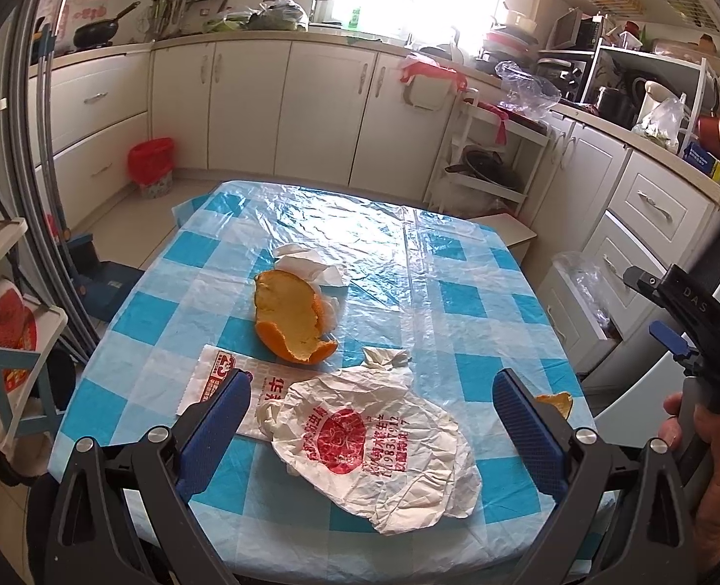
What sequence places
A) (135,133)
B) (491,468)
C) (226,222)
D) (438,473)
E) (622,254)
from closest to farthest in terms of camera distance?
(438,473)
(491,468)
(226,222)
(622,254)
(135,133)

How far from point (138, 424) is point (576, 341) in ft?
2.90

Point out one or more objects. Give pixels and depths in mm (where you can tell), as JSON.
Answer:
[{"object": "crumpled white tissue", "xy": [306, 265], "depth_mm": 270}, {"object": "flat printed wrapper", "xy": [216, 378]}, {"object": "large orange peel", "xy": [289, 321], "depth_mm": 260}, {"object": "small orange peel", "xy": [556, 402]}, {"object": "red-lined bin", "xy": [151, 165], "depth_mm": 1033}, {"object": "blue-and-white checked table", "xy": [470, 272], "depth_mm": 394}]

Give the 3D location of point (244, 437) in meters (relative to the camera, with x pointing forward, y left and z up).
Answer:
(0.184, 0.081, -0.102)

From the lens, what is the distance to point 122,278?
0.74 meters

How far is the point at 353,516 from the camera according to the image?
156 mm

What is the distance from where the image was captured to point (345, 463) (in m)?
0.18

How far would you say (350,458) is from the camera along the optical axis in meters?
0.19

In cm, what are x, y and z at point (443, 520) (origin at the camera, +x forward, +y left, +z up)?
(15.9, -5.6, -15.8)

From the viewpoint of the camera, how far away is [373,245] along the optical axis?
1.301ft

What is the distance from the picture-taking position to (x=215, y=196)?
0.40 m

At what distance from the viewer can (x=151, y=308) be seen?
243mm

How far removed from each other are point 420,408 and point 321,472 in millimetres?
92

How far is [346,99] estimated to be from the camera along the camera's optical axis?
1.09 metres

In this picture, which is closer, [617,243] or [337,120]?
[617,243]

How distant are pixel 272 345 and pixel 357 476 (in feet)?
0.39

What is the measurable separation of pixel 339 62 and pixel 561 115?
36.25 inches

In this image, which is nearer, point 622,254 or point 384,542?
point 384,542
